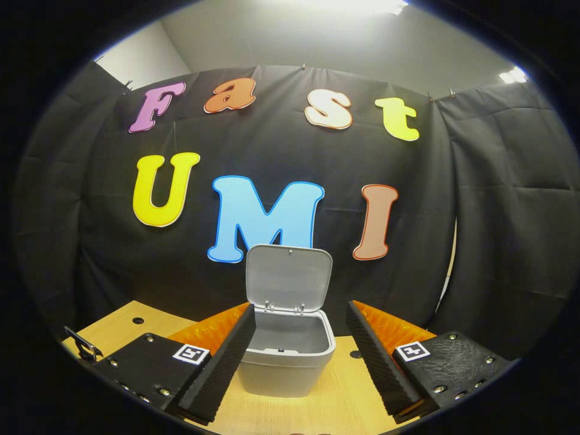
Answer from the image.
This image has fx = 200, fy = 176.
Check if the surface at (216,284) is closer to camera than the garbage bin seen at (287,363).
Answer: No.
